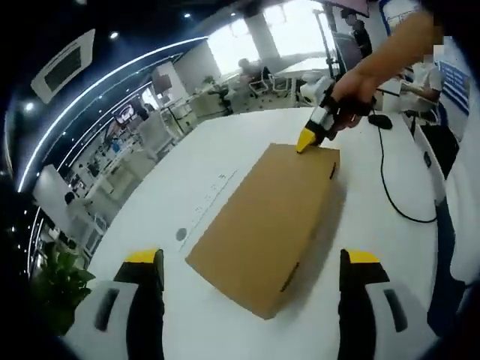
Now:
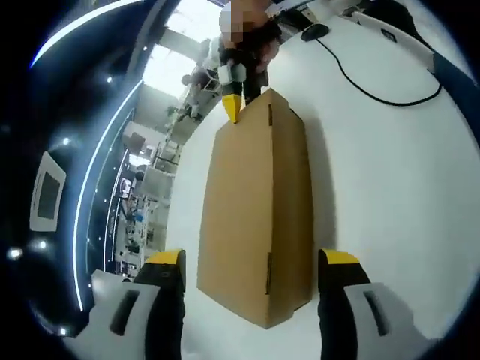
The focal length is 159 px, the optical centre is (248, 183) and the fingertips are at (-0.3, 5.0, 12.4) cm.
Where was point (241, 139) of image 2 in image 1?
[297, 170]
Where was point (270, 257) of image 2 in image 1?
[297, 266]
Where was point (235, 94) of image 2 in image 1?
[314, 134]
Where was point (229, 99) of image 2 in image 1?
[308, 134]
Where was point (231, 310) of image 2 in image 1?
[225, 295]
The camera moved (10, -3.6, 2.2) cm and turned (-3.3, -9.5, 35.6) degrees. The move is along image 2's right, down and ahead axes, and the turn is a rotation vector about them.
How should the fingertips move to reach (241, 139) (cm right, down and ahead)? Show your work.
Same point in image 1: (297, 170)
Lens distortion: small
Without the rotation = (297, 170) rotated by (3.3, 9.5, -35.6) degrees = (305, 124)
Disparity in x = 305 − 241 = 64 px
Pixels from centre = 305 − 248 = 57 px
Depth = (focal length × move right − pixels from centre × move ahead) ÷ disparity = (159 × 10 − 57 × 2.2) ÷ 64 = (1590 − 125.4) ÷ 64 = 1464.6 ÷ 64 = 22.9 cm
Right of the camera ≈ -1.0 cm
Down from the camera ≈ -6.5 cm
Offset = (right, down, depth) − fingertips = (-1.0, -6.5, 22.9) − (-0.3, 5.0, 12.4) = (-0.7, -11.5, 10.5) cm
Would the fingertips close on that exact spot? no
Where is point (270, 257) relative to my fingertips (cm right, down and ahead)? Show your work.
Same point in image 1: (297, 266)
Lens distortion: too large to triangulate
Estimated depth ≈ 12.7 cm
Right of the camera ≈ 1.9 cm
Down from the camera ≈ 6.4 cm
Offset = (right, down, depth) − fingertips = (1.9, 6.4, 12.7) − (-0.3, 5.0, 12.4) = (2.2, 1.4, 0.3) cm
Would the fingertips close on that exact spot? maybe
